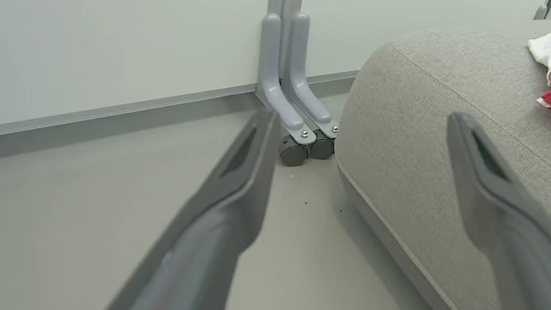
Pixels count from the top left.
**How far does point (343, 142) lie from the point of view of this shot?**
It's roughly 25.4 in from the lens.

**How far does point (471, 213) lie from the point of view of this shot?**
It's roughly 3.3 in from the lens.

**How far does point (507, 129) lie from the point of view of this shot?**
It's roughly 16.2 in from the lens.

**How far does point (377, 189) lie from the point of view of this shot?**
It's roughly 22.9 in from the lens.

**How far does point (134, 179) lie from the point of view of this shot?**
It's roughly 30.4 in from the lens.

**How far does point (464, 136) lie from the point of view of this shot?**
It's roughly 3.6 in from the lens.

